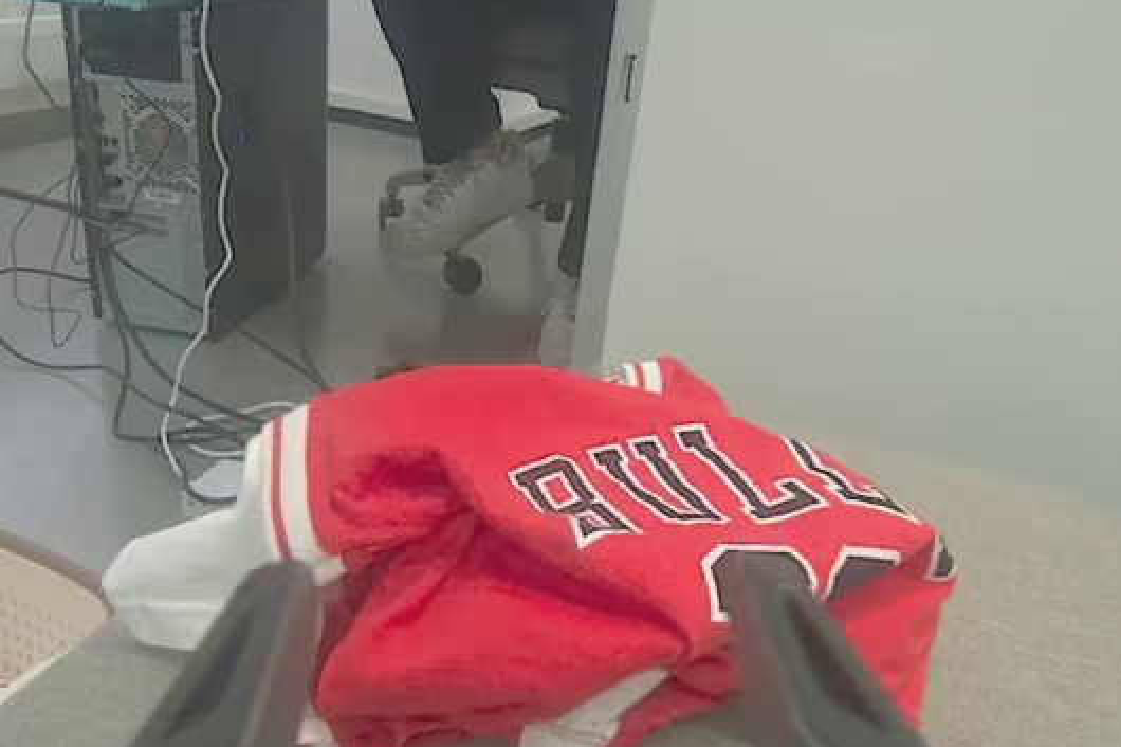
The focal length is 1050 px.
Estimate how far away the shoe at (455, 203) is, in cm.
188.0
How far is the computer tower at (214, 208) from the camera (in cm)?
153.7
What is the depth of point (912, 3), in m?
0.742
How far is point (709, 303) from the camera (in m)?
0.908
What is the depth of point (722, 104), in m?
0.829
